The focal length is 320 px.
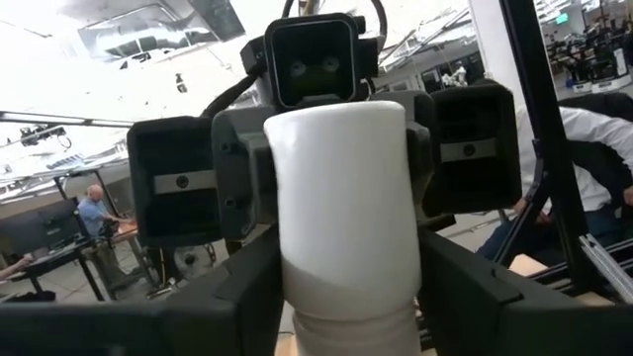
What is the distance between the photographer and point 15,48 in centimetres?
275.9

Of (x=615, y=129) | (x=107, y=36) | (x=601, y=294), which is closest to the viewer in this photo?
(x=601, y=294)

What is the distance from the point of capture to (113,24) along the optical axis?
289.5 cm

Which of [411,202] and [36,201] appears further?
[36,201]

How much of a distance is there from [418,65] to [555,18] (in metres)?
1.711

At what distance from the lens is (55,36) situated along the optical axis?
9.184 feet

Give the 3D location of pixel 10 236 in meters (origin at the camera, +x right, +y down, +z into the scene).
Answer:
(-3.094, 0.561, 3.177)

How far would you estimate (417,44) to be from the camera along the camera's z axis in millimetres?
4003

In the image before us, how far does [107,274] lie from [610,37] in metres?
6.148

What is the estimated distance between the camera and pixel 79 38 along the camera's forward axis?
2.908 meters

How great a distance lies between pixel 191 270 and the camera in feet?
12.109

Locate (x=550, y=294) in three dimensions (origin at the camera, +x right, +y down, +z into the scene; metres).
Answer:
(0.045, 0.022, 0.061)

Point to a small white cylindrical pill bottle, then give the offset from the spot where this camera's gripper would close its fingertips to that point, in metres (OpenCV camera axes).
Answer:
(346, 227), offset (-0.003, -0.008, -0.031)

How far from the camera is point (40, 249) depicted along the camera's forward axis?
3.279 meters

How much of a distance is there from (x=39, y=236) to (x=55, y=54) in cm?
184.7

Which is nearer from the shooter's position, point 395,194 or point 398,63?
point 395,194

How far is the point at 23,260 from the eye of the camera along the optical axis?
3117 mm

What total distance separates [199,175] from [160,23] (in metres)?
3.622
